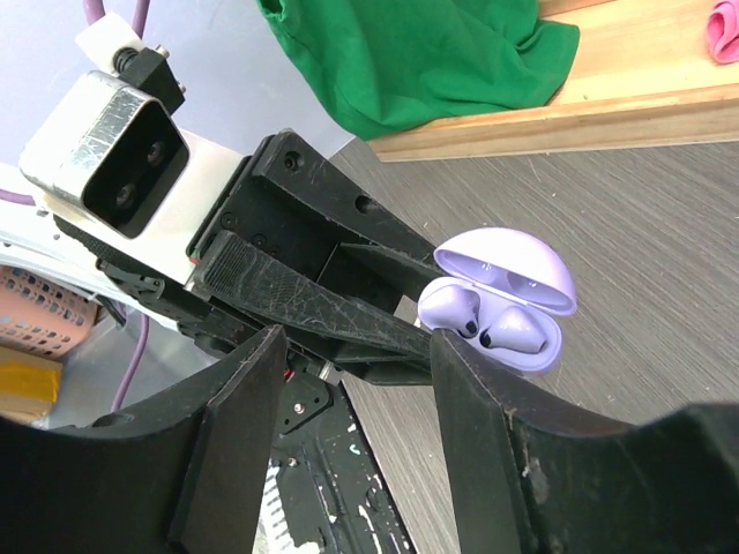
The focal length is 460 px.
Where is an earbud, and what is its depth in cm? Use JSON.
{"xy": [516, 331], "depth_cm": 13.8}
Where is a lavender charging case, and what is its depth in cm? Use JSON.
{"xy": [506, 266], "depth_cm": 13.6}
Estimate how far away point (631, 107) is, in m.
0.397
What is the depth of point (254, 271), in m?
0.163
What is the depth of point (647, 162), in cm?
42.0
